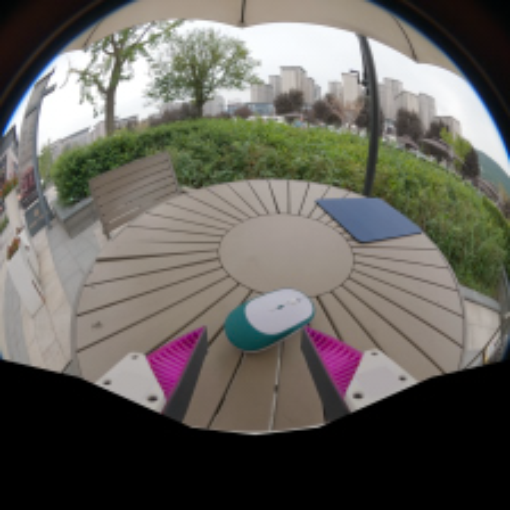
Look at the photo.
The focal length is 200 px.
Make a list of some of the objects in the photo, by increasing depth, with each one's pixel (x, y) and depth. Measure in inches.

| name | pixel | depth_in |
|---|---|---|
| teal and white mouse | [265, 319] | 7.6 |
| dark blue mouse pad | [367, 219] | 16.4 |
| brown wooden bench | [121, 194] | 29.7 |

